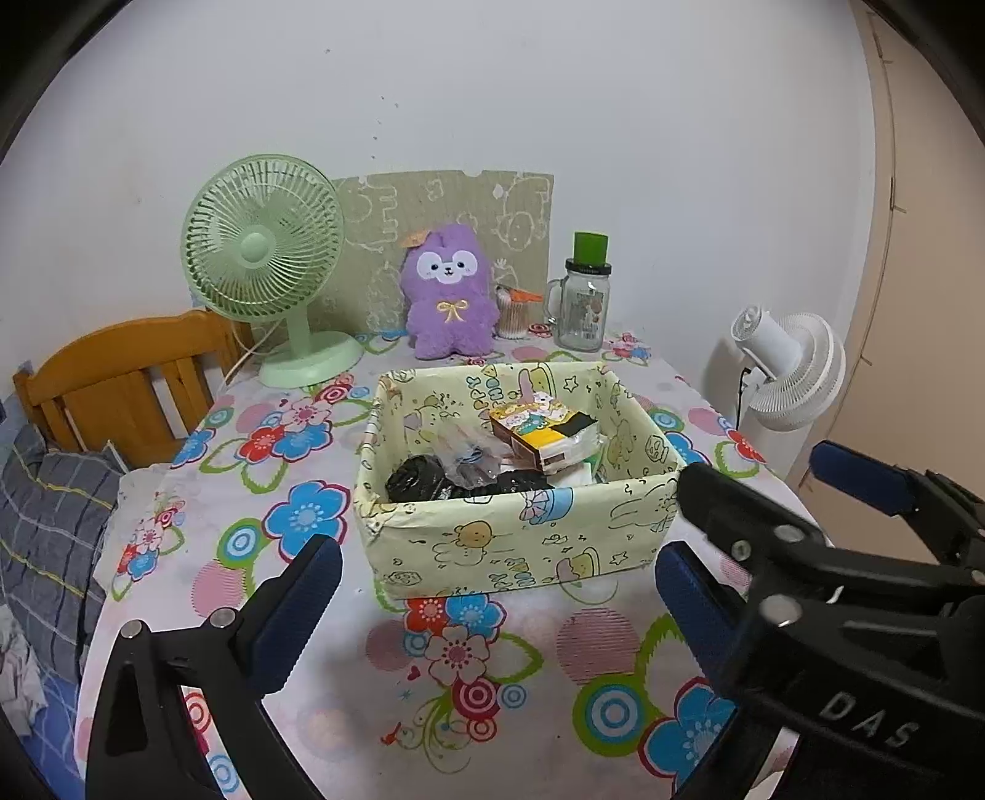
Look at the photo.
true width of the purple plush toy - 130 mm
Euclidean distance the pale yellow cartoon-print fabric box near (524, 542) to the green desk fan near (265, 247) - 401 mm
camera proximity the purple plush toy vs the pale yellow cartoon-print fabric box - The pale yellow cartoon-print fabric box
more distant of the colourful tissue pack / the green lid - The green lid
